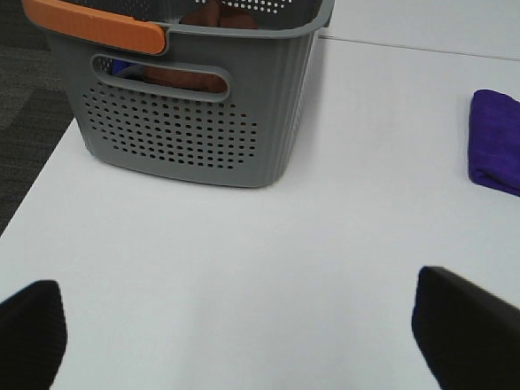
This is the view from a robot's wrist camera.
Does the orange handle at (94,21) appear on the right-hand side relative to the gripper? Nope
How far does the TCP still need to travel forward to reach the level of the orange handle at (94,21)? ~251 millimeters
